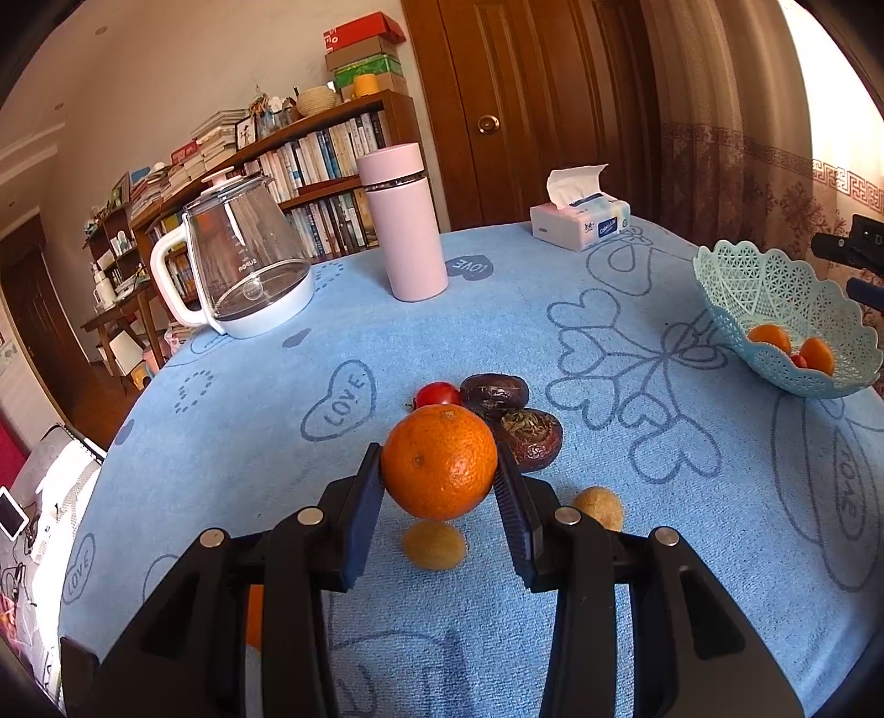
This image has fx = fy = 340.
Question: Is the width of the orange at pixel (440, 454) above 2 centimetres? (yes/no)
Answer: yes

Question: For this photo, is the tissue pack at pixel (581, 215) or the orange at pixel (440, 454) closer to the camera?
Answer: the orange

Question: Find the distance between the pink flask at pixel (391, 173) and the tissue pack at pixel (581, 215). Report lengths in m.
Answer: 0.243 metres

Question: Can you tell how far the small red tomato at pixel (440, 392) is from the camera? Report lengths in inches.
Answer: 8.3 inches

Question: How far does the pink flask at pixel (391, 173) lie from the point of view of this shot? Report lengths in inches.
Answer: 10.9 inches

